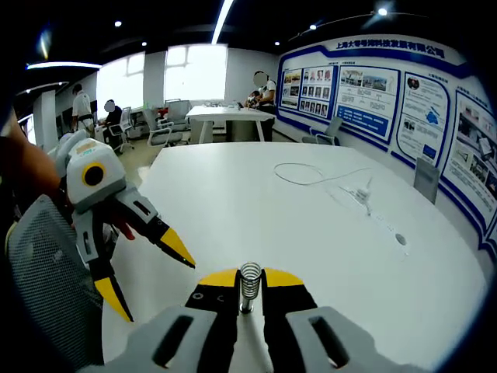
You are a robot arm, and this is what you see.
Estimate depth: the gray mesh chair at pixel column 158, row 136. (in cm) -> About 196.3 cm from the camera.
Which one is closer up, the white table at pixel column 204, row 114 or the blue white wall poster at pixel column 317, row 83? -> The white table is nearer the lens.
